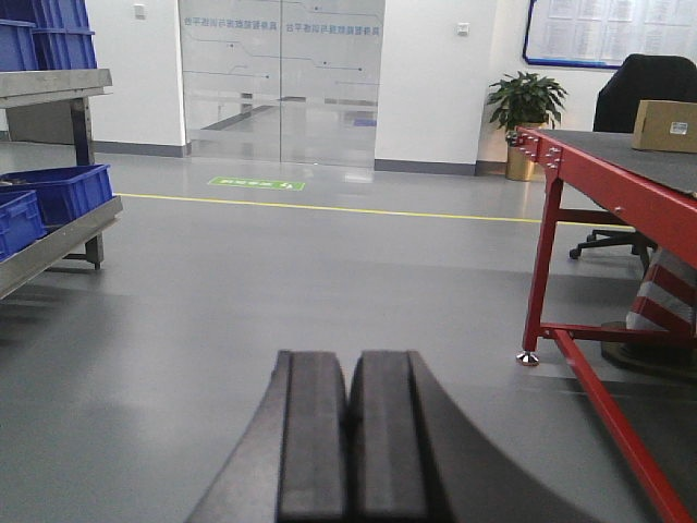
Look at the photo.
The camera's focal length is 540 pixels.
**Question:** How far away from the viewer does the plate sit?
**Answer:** I don't see a plate.

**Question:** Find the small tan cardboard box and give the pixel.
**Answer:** (664, 124)

